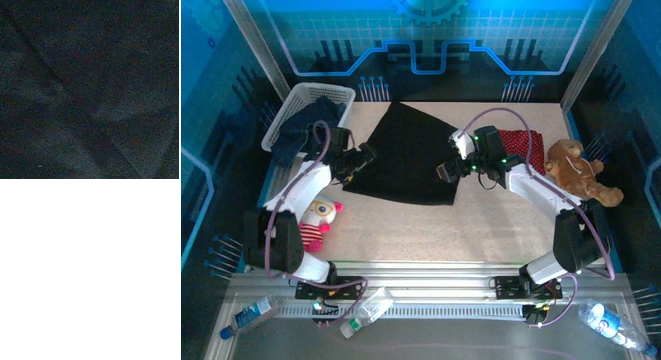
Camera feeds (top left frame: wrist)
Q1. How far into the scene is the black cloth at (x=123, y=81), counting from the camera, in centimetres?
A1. 23.2cm

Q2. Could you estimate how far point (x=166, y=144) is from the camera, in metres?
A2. 0.260m

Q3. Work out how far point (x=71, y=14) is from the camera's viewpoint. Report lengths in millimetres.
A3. 209mm

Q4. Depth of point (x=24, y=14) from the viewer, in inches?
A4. 7.6in

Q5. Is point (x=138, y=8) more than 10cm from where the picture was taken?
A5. yes

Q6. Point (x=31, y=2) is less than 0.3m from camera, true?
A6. yes

